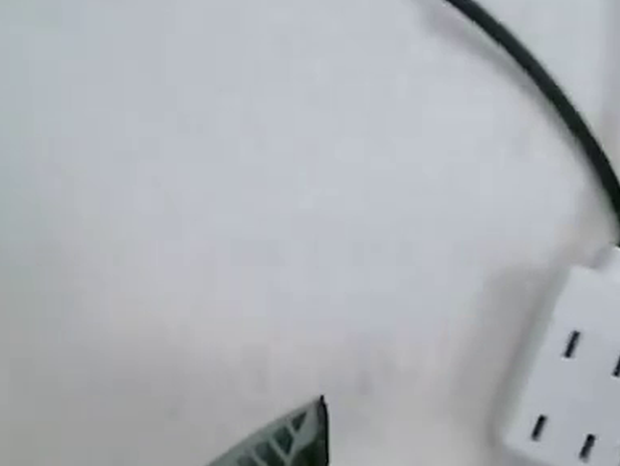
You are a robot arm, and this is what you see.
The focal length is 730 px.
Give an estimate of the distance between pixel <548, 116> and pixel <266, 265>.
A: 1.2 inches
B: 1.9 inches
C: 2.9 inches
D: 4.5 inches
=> C
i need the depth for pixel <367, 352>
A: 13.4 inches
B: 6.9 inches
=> B
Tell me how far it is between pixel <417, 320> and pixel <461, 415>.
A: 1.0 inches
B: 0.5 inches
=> A
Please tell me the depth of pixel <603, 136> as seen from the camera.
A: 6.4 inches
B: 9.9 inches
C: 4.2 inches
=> A
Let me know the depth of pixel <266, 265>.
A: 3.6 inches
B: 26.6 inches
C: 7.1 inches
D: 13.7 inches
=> C
